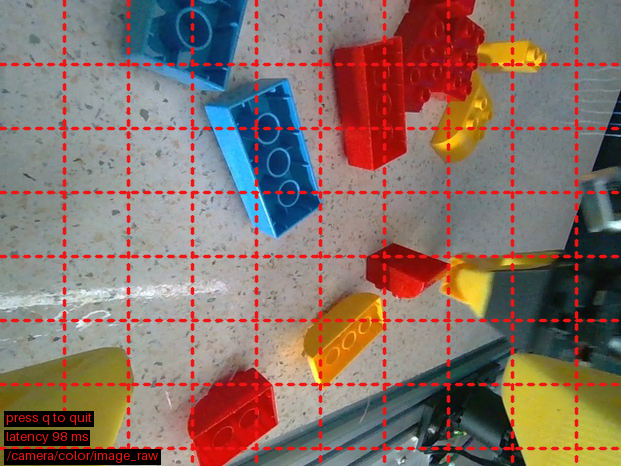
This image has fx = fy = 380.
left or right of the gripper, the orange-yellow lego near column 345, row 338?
Right.
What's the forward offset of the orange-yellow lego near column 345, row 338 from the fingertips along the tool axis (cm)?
11.8 centimetres.
